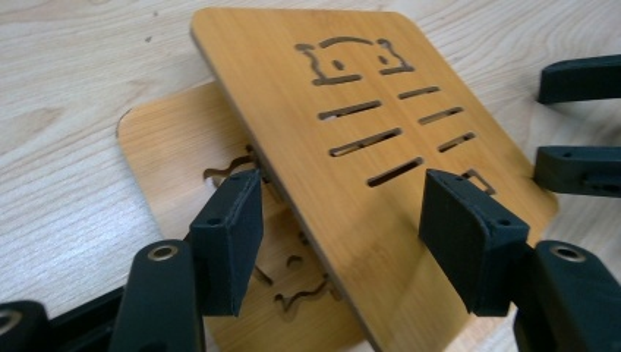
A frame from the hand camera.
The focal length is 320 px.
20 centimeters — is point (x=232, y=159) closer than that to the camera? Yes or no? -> yes
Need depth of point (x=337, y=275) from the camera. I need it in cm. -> 8.0
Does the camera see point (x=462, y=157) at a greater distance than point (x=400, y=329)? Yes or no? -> yes
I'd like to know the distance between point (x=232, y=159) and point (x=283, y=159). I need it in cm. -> 4.3
